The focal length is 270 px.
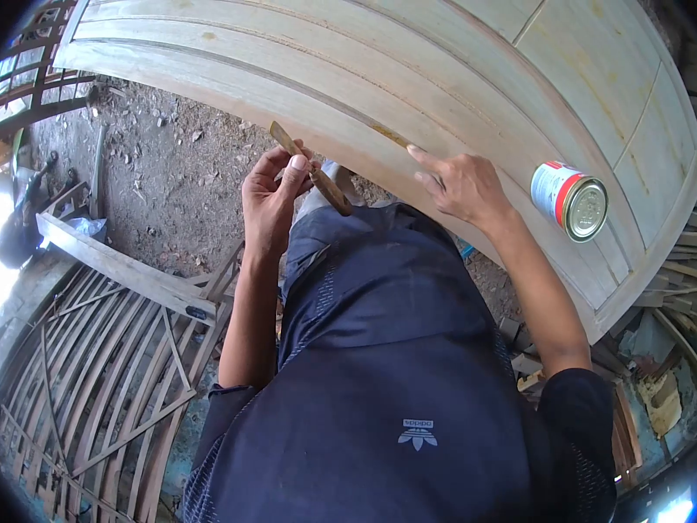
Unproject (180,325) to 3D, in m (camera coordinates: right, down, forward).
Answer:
(-0.976, 0.360, 1.301)

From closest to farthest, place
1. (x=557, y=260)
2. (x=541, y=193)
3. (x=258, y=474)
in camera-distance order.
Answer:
(x=258, y=474) → (x=541, y=193) → (x=557, y=260)

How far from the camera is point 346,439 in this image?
0.16 metres

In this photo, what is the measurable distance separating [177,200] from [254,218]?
56.82 inches

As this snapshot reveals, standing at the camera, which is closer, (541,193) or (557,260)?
(541,193)

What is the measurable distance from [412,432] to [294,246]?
1.162 feet

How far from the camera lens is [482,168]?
12.12 inches

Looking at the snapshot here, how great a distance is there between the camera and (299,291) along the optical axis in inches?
14.25

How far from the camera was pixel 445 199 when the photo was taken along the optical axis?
347 millimetres

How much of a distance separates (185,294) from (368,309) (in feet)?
3.54

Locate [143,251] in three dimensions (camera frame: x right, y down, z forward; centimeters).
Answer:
(-149.3, -8.5, 153.1)

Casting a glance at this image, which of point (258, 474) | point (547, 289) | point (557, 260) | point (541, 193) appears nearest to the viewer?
point (258, 474)

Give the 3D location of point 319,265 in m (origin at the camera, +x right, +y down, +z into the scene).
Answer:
(-0.039, 0.006, 0.366)

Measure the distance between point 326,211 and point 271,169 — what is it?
6.12 inches

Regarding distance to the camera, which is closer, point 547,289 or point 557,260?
point 547,289

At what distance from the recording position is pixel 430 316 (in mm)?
264

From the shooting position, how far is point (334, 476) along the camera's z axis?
0.450 ft

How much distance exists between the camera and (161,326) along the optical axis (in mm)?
1340

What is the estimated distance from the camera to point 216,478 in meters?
0.14

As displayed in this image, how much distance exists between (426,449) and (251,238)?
0.28 metres

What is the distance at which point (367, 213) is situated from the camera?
0.46m

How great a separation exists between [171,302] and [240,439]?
44.44 inches
